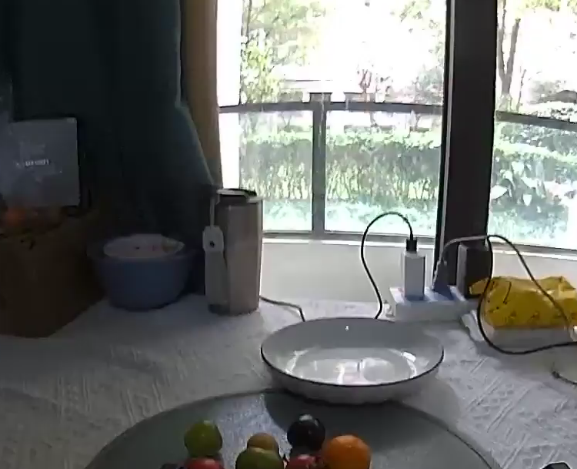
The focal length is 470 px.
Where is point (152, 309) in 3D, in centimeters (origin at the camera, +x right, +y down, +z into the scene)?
(-19.4, 10.0, 64.9)

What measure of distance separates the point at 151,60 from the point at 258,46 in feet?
5.175

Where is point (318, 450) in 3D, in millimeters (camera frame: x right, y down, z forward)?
(20, 160, 327)

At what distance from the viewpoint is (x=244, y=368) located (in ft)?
1.566

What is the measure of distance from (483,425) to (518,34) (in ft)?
7.005

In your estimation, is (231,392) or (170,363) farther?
(170,363)

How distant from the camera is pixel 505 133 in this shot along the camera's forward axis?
6.552 ft

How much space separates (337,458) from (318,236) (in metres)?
1.923

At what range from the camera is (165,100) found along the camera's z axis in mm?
603

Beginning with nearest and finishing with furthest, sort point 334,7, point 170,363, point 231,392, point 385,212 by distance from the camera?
point 231,392 → point 170,363 → point 334,7 → point 385,212

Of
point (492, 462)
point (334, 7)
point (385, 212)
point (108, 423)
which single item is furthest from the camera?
point (385, 212)

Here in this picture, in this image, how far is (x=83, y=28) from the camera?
679 mm

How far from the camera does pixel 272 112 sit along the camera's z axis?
215.5 cm

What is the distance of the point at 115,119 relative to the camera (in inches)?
29.06

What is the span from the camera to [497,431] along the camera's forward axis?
335 mm

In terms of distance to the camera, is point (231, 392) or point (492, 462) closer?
point (492, 462)

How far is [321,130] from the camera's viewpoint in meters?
2.130

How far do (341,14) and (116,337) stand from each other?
1.828 metres

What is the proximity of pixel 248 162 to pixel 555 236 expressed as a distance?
4.951ft

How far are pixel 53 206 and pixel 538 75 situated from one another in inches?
82.84

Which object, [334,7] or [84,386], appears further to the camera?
[334,7]

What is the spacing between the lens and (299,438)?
1.065 feet

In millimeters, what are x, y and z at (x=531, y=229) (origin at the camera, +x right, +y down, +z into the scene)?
(1145, -64, 2051)
